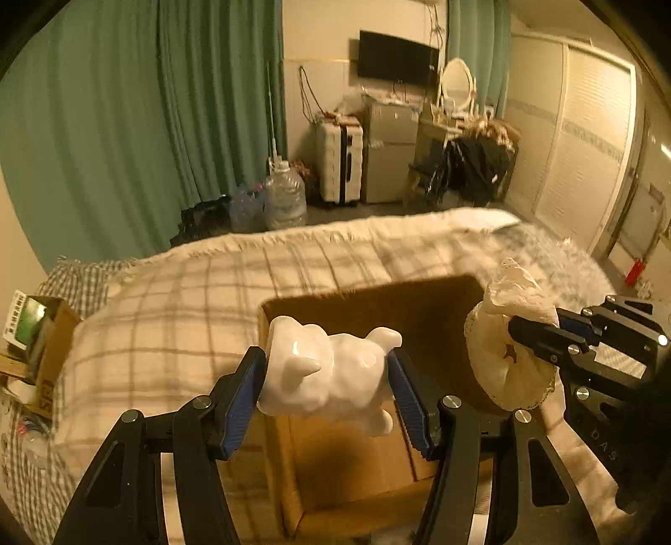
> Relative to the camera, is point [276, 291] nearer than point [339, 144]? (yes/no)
Yes
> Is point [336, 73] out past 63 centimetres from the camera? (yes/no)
Yes
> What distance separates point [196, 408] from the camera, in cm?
6.7
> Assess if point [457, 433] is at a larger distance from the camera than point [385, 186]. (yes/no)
No
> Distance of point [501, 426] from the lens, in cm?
6.1
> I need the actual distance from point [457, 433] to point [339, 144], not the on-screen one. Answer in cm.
174.2
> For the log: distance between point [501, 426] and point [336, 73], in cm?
217.7
